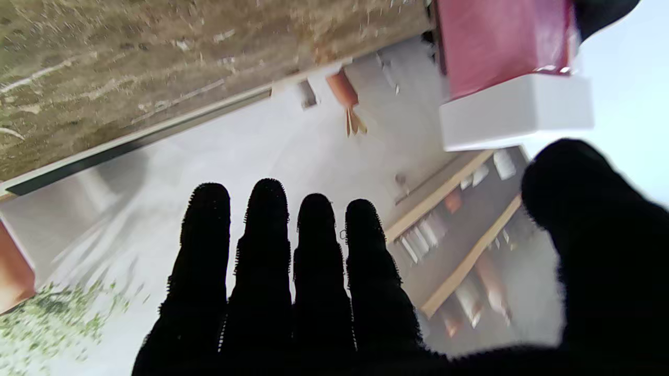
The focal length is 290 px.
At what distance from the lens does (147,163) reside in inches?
21.26

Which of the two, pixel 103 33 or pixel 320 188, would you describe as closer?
pixel 103 33

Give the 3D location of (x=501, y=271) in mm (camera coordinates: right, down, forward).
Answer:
(557, 268, 895)

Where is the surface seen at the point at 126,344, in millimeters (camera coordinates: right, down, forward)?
(-337, 269, 479)

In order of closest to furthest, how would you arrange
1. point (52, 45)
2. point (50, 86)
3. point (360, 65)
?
point (52, 45), point (50, 86), point (360, 65)

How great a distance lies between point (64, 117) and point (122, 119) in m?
0.078

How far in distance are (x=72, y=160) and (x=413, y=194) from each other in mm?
731

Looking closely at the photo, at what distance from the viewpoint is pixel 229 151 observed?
61.1cm

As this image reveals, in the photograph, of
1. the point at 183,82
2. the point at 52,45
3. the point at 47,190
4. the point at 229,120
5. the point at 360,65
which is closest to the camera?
the point at 52,45

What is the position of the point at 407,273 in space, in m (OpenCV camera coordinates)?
(0.214, 0.224, 0.736)

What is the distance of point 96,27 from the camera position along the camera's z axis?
9.11 inches

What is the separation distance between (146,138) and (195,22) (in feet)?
0.958

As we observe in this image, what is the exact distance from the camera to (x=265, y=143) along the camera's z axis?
0.649m

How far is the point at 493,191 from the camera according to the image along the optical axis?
950 mm

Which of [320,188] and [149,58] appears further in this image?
[320,188]

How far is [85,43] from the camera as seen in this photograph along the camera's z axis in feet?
0.788

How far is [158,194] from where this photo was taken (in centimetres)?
54.0

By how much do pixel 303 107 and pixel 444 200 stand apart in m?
0.490

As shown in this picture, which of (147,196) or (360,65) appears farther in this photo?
(360,65)

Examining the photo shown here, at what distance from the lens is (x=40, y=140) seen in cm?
34.0

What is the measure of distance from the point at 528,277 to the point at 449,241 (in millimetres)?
378

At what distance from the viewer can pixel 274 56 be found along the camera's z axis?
17.99 inches

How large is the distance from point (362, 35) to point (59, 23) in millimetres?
490
